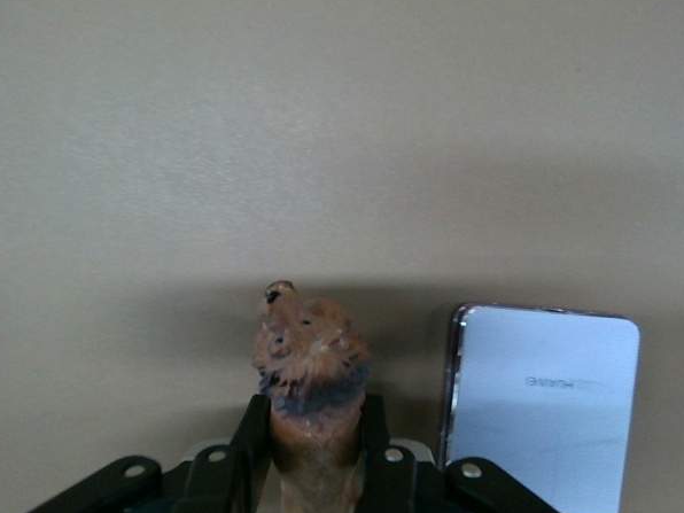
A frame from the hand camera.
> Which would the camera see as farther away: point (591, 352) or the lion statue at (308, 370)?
point (591, 352)
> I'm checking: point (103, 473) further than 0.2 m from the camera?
No.
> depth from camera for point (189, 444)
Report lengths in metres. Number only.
0.18
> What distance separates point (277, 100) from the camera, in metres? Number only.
0.18
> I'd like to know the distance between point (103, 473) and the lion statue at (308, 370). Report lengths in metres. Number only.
0.06
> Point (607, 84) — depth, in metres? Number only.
0.19
